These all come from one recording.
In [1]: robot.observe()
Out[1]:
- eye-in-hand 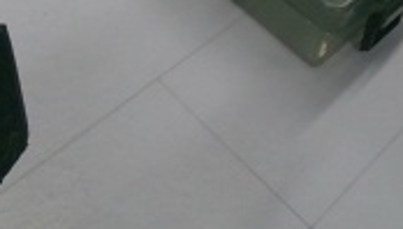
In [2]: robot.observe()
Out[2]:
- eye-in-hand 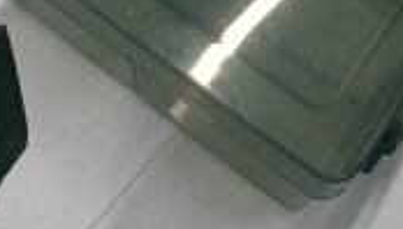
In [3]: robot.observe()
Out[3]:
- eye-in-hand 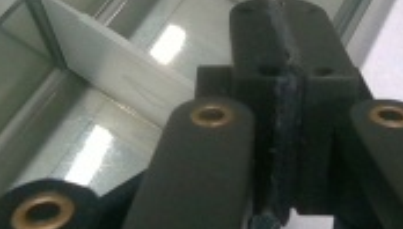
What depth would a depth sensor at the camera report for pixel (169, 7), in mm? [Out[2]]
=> roughly 132 millimeters
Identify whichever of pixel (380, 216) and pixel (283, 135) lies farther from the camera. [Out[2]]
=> pixel (380, 216)
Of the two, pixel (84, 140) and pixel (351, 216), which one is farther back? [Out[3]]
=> pixel (84, 140)
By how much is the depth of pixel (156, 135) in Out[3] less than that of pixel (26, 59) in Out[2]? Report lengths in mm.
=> 28 millimeters
